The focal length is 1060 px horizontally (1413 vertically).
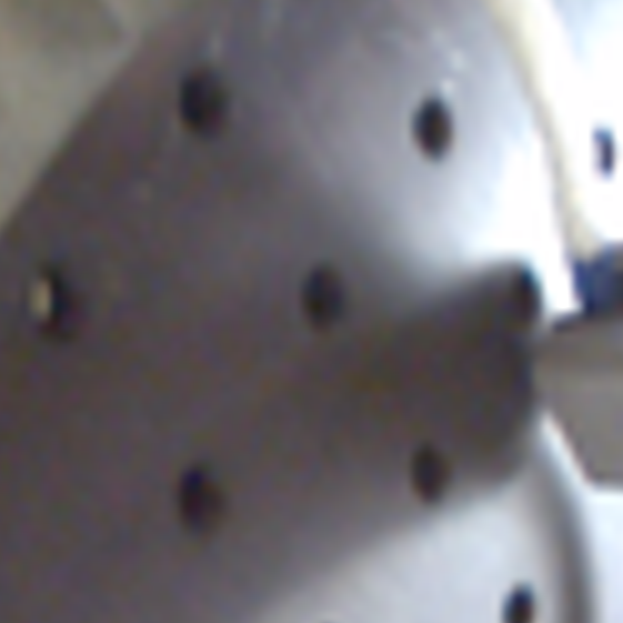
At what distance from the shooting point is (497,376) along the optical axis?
0.15 m

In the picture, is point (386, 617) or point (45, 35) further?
point (386, 617)

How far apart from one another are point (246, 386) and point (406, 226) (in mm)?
30

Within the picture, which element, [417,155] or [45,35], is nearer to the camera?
[45,35]

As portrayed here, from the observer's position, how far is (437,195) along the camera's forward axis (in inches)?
5.74

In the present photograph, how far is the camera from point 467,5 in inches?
5.86

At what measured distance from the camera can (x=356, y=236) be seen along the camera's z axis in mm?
138

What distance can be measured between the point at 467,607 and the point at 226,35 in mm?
70

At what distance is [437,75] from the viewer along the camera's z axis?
146 millimetres

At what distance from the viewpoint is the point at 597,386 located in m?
0.13

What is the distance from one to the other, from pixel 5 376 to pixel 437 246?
0.204 feet

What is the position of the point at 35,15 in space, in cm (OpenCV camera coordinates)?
(-3.0, -2.4, 11.0)

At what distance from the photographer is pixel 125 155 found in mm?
120

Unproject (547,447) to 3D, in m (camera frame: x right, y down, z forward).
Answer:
(0.036, 0.016, 0.159)

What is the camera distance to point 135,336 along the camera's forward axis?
0.12 meters

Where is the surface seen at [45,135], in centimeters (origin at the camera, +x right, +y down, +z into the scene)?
(-2.9, -1.4, 11.1)

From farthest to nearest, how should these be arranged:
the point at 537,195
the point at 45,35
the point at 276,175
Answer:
the point at 537,195
the point at 276,175
the point at 45,35

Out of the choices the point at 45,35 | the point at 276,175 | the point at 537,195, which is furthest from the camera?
the point at 537,195

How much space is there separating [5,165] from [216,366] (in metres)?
0.03

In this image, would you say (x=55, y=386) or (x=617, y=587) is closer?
(x=55, y=386)

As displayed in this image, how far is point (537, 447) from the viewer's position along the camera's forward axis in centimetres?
15.8

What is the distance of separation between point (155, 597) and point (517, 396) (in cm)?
6.1
